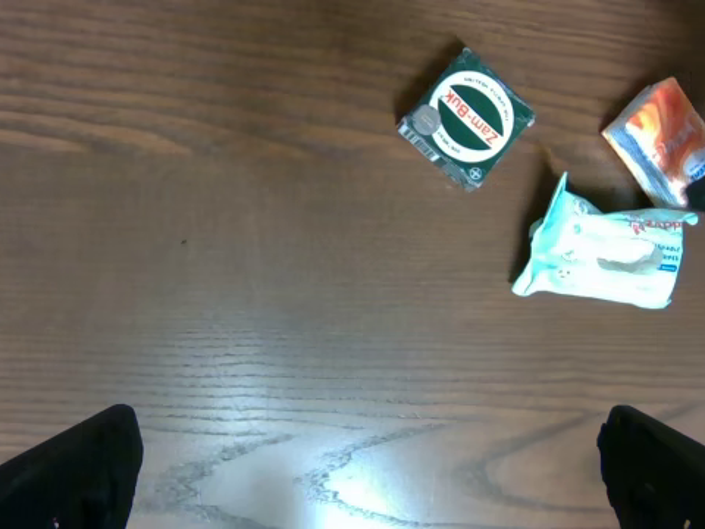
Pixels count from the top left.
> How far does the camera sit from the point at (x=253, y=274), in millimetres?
Approximately 308 millimetres.
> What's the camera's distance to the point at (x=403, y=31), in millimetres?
Approximately 311 millimetres.
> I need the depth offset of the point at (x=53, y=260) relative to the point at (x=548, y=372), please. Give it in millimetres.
Approximately -44 millimetres.
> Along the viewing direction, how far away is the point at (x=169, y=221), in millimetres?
Approximately 300 millimetres.
